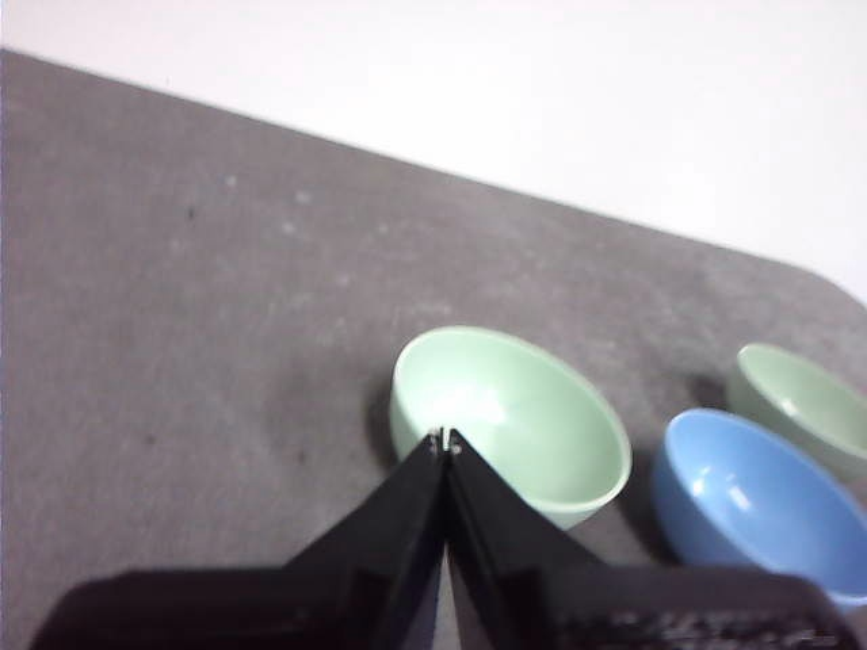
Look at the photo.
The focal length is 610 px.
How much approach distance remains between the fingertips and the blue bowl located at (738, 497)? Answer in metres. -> About 0.236 m.
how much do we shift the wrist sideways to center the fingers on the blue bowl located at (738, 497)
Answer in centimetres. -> Right 20.0 cm.
